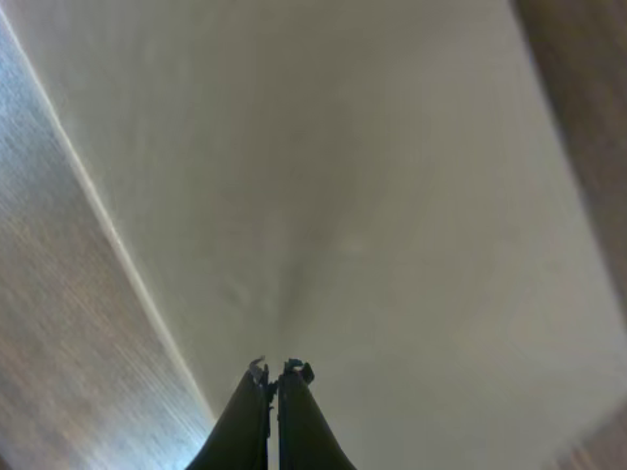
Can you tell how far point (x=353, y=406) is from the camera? 26.5 cm.
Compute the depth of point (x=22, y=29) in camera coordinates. 23.0 cm.
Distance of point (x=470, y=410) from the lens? 26.7 cm.
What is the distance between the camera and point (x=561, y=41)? 23.5 cm.
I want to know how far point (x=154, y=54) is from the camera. 22.7 cm.
